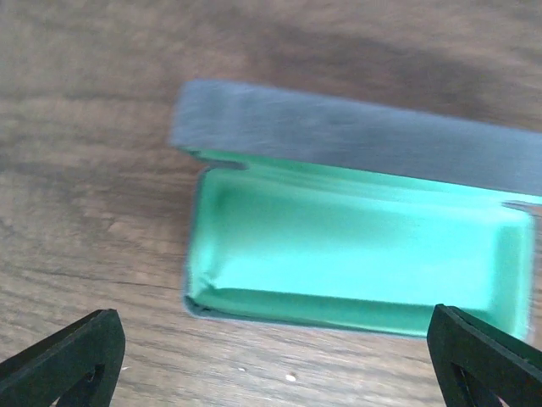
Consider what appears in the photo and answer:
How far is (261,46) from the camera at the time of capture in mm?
164

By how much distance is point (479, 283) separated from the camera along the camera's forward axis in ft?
0.556

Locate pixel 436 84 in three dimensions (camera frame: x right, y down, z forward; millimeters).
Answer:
(85, -64, 172)

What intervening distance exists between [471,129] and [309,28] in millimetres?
113

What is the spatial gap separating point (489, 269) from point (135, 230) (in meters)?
0.178

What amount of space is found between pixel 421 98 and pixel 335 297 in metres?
0.111

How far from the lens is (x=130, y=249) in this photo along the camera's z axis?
15.6 cm

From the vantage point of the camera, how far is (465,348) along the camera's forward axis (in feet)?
0.254

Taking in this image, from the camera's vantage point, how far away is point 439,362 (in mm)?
89

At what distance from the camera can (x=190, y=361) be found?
15.8 cm

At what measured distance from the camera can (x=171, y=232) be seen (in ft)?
0.519

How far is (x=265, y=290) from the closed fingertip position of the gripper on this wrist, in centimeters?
6.6

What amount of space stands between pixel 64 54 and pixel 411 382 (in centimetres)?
23.4

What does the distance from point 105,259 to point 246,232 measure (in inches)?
2.65

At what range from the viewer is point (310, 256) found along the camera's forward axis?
0.163 meters

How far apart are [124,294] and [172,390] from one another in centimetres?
5.1

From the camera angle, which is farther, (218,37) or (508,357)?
(218,37)

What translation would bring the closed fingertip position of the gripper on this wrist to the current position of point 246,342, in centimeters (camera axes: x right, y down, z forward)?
(-1.4, 3.2, 6.6)

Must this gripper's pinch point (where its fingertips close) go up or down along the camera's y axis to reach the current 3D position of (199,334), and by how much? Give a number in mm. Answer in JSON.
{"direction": "down", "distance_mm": 27}

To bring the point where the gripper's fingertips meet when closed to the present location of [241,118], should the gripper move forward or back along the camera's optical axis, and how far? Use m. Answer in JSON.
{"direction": "back", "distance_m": 0.018}

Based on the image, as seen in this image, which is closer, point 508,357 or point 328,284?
point 508,357

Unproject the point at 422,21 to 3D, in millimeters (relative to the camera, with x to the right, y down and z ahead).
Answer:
(77, -96, 172)

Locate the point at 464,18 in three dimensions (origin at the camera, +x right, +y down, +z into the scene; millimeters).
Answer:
(101, -100, 174)

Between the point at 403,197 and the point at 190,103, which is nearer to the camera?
the point at 190,103

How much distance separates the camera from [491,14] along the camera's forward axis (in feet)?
0.575
